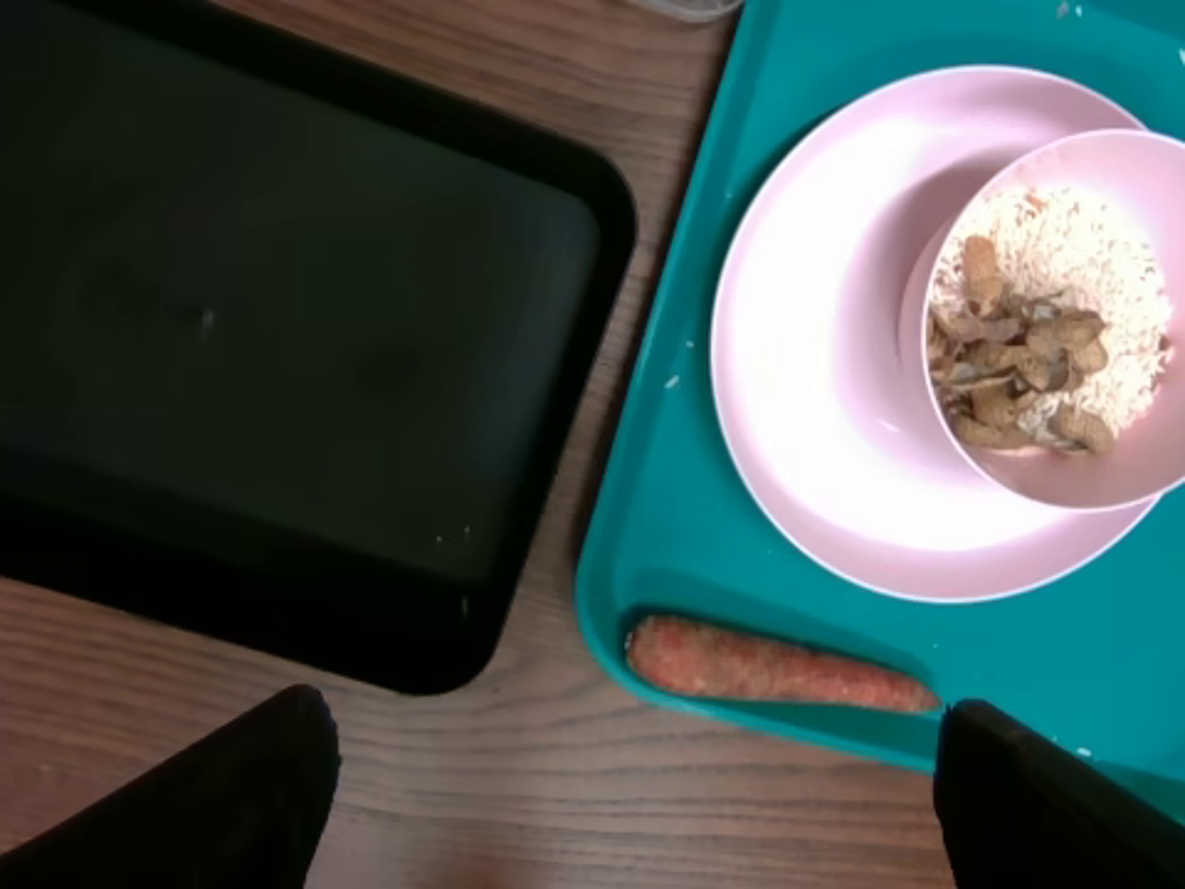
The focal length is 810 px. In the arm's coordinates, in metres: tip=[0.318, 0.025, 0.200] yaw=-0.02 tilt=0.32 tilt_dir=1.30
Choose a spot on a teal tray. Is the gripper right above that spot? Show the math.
Teal tray: pixel (1183, 663)
Where the gripper would land: (591, 460)
Gap right in the picture ~ 0.246 m
Gap up in the picture ~ -0.085 m
Picture right, in the arm's axes = (cos(yaw), sin(yaw)) = (cos(-0.02), sin(-0.02)) = (1.000, -0.020)
Picture up, in the arm's axes = (-sin(yaw), cos(yaw)) = (0.020, 1.000)
Move = gap right * picture right + gap up * picture up = 0.246 * (1.000, -0.020) + (-0.085) * (0.020, 1.000) = (0.244, -0.090) m
Target = tip + move = (0.318, 0.025) + (0.244, -0.090) = (0.562, -0.065) m
Length of the move = sqrt(0.244**2 + (-0.090)**2) = 0.260 m
Lined up (within 0.02 m)? 0.260 >= 0.02, so no
